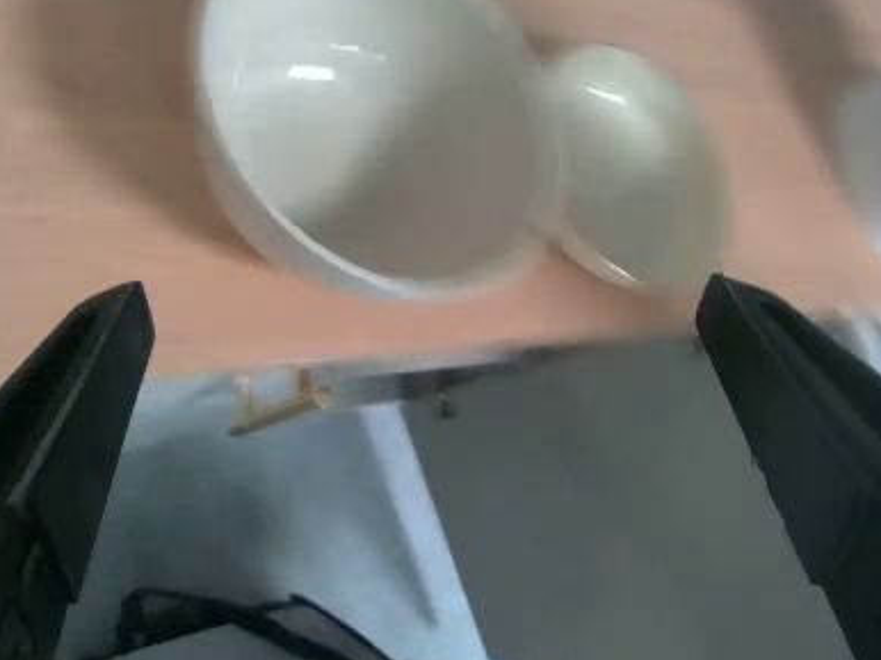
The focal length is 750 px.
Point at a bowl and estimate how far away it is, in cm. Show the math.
Pixel: (647, 211)
Opposite edges: (634, 52), (648, 287)
Size in the image = √((648 - 634)² + (287 - 52)²) = 235 px
True size ≈ 13.5 cm
Distance = focal length · true size / size in the image = 750 · 13.5 / 235 = 43.1 cm
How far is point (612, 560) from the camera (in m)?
0.79
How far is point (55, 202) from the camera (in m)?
0.26
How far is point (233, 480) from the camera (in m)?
1.03
